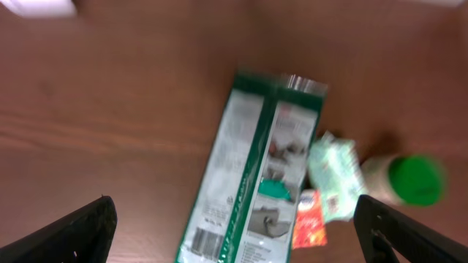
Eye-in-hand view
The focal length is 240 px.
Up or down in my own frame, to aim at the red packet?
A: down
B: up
A
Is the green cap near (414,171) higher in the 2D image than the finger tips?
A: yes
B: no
A
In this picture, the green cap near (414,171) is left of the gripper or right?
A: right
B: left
A
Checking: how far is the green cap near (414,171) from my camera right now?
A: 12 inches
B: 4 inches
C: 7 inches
A
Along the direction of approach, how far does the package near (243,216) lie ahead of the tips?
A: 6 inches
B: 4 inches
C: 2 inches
A
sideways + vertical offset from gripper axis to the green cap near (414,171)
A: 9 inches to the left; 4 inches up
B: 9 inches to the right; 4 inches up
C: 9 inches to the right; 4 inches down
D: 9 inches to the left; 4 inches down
C
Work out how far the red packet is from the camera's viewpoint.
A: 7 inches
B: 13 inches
B
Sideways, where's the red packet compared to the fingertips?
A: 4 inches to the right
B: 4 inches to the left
A
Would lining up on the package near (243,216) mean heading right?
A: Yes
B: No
A
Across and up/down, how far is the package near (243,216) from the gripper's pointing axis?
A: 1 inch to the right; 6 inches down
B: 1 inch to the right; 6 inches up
A
